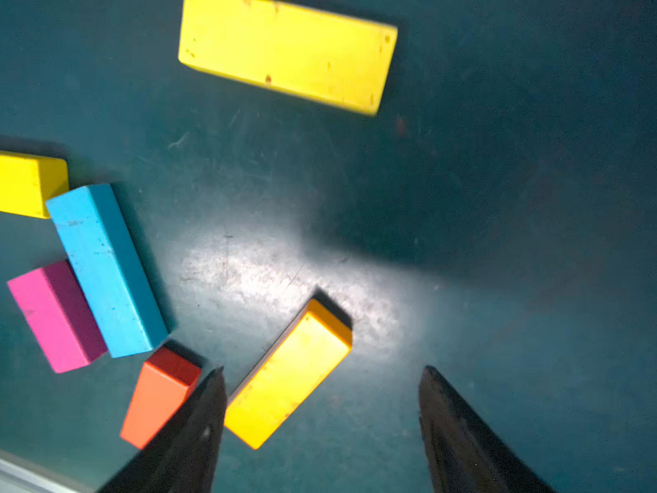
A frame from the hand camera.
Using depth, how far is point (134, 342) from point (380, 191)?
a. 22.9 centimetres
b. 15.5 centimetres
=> b.
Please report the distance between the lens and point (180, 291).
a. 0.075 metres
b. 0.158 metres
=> b.
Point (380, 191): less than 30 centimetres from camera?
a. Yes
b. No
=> a.
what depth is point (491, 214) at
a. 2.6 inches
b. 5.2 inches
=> b.
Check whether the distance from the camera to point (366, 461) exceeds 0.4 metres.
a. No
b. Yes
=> a.
